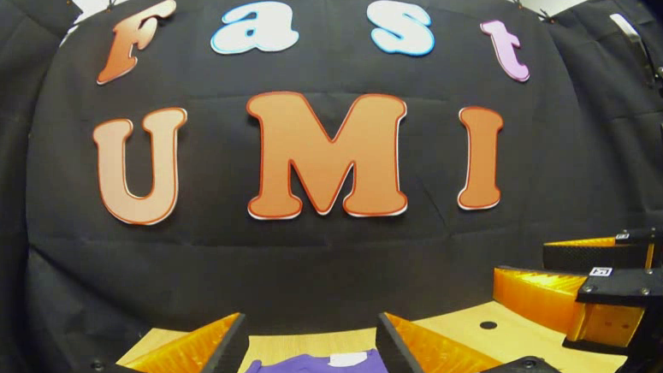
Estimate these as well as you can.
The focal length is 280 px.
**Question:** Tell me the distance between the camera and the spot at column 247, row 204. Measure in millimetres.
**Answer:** The spot at column 247, row 204 is at a depth of 588 millimeters.

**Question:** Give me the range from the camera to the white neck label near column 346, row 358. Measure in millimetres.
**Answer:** The distance from the camera to the white neck label near column 346, row 358 is 561 millimeters.

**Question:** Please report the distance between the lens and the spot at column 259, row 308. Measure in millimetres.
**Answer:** The distance between the lens and the spot at column 259, row 308 is 603 millimeters.

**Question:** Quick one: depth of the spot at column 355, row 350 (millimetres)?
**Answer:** From the lens, the spot at column 355, row 350 is about 596 millimeters away.

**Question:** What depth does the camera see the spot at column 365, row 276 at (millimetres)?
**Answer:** From where the picture was taken, the spot at column 365, row 276 is about 640 millimeters away.

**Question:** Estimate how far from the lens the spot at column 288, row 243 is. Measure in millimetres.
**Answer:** The camera depth at the spot at column 288, row 243 is 606 millimeters.

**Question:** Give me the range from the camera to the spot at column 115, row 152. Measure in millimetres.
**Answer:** Relative to the camera, the spot at column 115, row 152 sits at a depth of 543 millimeters.

